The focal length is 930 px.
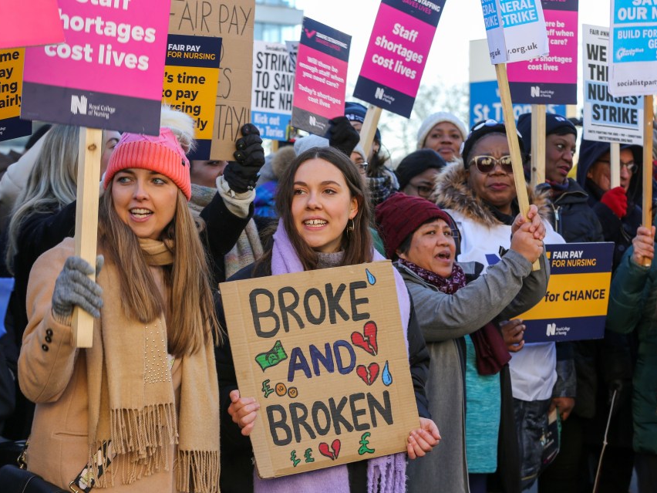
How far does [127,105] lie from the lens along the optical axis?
115 inches

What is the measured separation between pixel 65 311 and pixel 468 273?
2.48 m

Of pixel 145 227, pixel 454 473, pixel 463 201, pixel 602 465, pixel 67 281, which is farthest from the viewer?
pixel 602 465

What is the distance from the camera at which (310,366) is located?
10.9 feet

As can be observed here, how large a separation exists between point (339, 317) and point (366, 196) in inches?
24.6

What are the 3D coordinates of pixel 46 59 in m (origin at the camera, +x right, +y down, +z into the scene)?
(-0.84, -0.56, 2.80)

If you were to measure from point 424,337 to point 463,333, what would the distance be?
0.18 meters

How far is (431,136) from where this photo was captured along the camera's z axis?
7964mm

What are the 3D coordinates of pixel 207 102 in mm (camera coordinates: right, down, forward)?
(-564, -670, 4363)

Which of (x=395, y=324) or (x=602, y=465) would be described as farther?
(x=602, y=465)

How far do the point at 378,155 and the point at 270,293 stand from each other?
11.0ft

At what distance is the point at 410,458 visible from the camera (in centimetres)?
341

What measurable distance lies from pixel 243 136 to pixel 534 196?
5.78 feet

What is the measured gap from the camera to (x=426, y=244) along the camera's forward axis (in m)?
4.39

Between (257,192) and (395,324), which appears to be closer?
(395,324)

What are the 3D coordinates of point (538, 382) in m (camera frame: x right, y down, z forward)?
(1.12, 0.73, 4.98)

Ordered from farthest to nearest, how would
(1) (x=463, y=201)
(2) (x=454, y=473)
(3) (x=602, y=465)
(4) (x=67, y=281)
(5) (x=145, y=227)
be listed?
(3) (x=602, y=465)
(1) (x=463, y=201)
(2) (x=454, y=473)
(5) (x=145, y=227)
(4) (x=67, y=281)

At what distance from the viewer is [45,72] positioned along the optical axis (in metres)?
2.79

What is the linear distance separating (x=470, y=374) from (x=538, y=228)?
765 mm

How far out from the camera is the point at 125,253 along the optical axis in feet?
10.1

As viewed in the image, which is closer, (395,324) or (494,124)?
(395,324)

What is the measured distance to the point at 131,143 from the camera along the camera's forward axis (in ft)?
10.8

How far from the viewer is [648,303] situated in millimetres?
5372
